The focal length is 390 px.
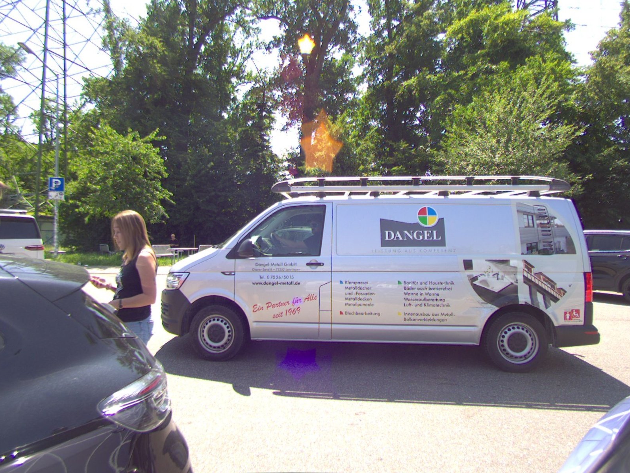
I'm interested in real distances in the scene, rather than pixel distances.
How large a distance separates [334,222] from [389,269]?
0.80 metres

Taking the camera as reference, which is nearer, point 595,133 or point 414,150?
point 595,133

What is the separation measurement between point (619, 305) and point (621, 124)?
1764 cm

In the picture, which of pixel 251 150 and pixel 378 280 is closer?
pixel 378 280

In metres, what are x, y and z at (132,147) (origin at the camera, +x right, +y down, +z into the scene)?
(-8.88, -4.13, 18.44)

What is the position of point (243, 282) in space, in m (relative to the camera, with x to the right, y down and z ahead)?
(-0.83, 0.51, 4.49)

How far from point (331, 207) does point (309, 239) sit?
19.9 inches

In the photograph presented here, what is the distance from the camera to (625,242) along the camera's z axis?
9191 mm

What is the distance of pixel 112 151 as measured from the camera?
58.9 ft

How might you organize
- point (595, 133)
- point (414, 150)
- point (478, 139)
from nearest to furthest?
point (478, 139)
point (595, 133)
point (414, 150)

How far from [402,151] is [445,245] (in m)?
22.0

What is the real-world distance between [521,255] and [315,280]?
7.48ft

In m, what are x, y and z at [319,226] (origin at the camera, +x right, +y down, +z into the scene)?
(0.05, -0.12, 4.83)

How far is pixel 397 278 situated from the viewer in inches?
174

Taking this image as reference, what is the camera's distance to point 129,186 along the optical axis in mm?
17623

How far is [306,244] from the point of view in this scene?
189 inches

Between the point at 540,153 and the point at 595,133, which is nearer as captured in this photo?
the point at 540,153

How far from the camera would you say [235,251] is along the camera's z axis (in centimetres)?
452

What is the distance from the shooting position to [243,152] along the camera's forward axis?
85.7 feet

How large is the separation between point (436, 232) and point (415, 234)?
0.23 metres

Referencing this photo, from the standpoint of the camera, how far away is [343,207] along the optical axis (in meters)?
4.58

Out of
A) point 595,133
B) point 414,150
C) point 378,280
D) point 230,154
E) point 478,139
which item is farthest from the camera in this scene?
point 230,154

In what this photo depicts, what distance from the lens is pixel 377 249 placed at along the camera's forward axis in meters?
4.52
